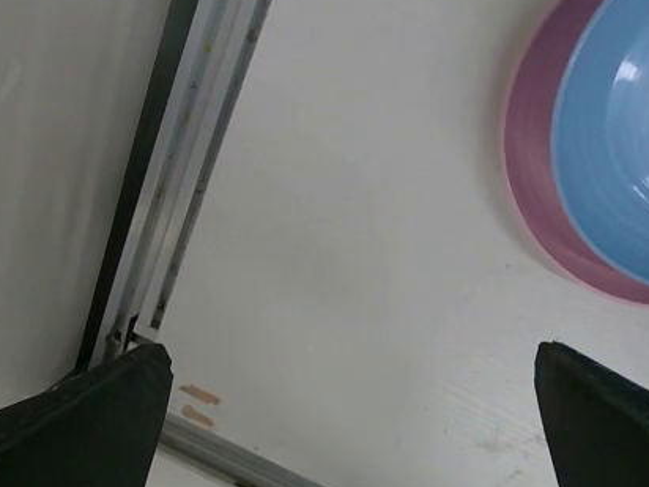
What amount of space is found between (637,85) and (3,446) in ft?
1.145

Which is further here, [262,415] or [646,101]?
[262,415]

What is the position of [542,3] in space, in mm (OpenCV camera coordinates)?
(122, -133, 343)

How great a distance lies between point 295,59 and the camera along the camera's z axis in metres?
0.383

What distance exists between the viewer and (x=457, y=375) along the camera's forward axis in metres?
0.403

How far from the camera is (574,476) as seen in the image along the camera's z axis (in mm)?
113

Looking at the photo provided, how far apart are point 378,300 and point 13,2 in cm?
25.7

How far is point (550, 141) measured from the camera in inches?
13.59

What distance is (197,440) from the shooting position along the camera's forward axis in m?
0.463

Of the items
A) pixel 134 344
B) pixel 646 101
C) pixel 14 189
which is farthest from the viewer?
pixel 134 344

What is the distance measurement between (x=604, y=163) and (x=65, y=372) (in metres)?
0.444

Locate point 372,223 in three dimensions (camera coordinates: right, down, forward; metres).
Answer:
(0.031, -0.013, 0.394)

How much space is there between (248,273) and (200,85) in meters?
0.128

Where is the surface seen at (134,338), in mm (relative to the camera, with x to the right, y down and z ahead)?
(-145, 73, 480)

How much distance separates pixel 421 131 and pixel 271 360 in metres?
0.187

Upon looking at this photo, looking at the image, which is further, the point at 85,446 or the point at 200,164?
the point at 200,164

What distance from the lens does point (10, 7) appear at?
1.041 ft

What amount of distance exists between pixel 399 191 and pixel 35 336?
0.288 metres

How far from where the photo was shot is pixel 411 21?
0.362m

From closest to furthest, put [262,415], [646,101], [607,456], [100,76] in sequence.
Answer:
[607,456]
[646,101]
[100,76]
[262,415]

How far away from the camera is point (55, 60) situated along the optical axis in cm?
36.6

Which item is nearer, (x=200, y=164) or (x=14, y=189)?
(x=14, y=189)

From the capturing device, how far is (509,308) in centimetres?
38.5
